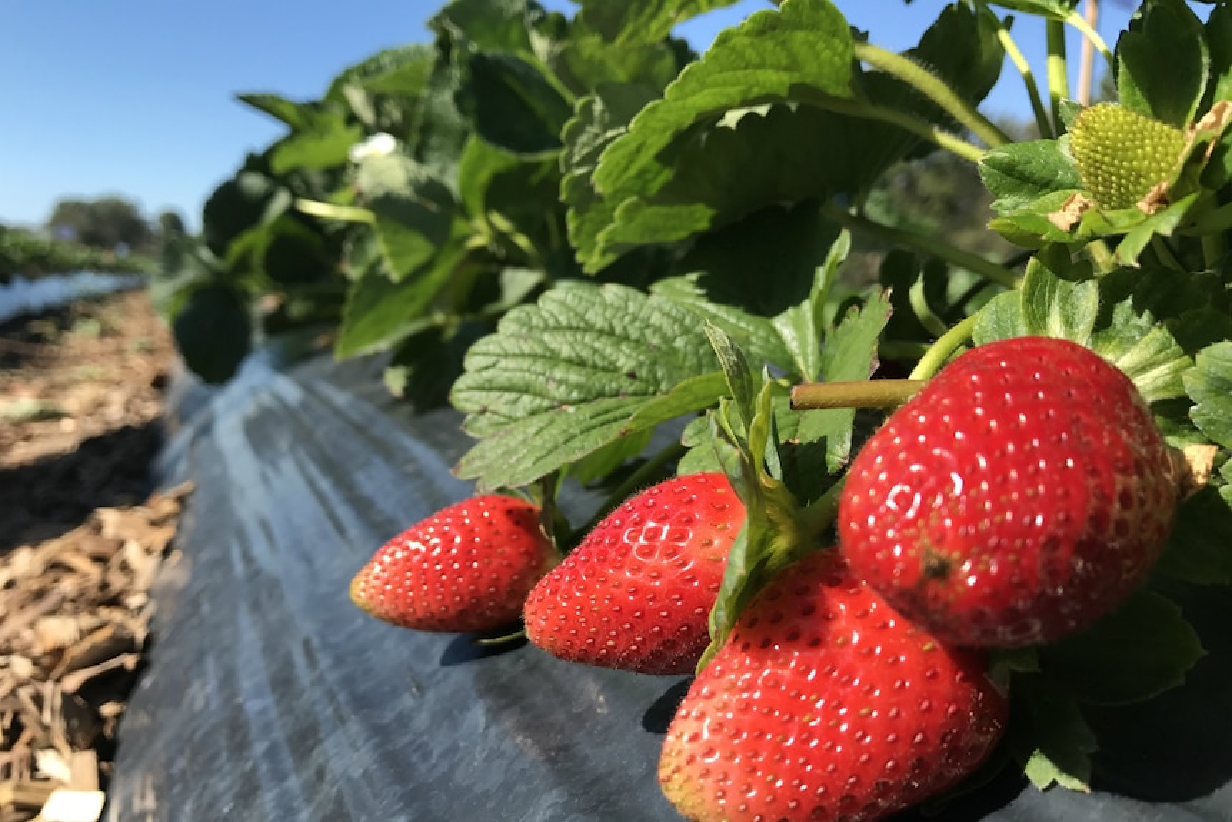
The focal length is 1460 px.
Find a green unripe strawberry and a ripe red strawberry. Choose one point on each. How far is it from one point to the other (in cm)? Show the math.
Green unripe strawberry: at (1124, 153), depth ≈ 20.5 cm
Ripe red strawberry: at (1011, 495), depth ≈ 16.9 cm
Offset across the image ≈ 5.3 cm
Depth offset = 20.5 − 16.9 = 3.6 cm
Straight-line distance = √(offset across the image² + depth offset²) = √(5.3² + 3.6²) = 6.4 cm
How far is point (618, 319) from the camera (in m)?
0.282
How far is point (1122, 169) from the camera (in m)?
0.206
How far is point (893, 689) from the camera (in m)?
0.184
